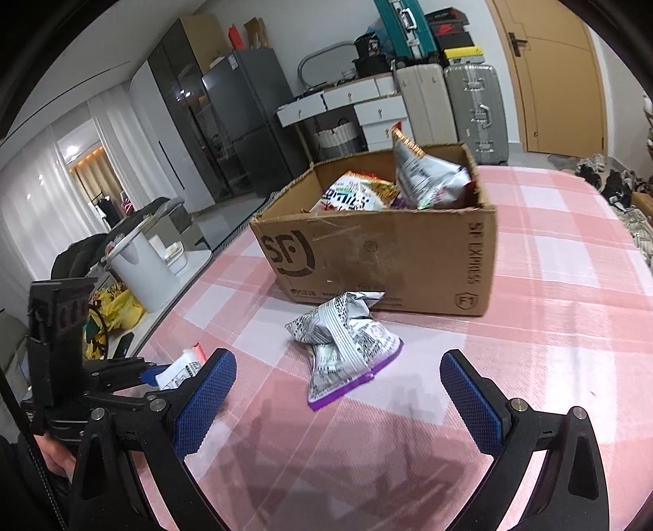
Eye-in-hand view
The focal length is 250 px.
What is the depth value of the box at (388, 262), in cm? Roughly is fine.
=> Looks like 20 cm.
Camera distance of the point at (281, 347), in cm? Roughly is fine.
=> Depth: 27 cm.
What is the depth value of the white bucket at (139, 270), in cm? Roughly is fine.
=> 61 cm or so.
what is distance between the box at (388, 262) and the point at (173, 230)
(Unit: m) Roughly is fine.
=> It's about 1.60 m.
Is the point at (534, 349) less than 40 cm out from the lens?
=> yep
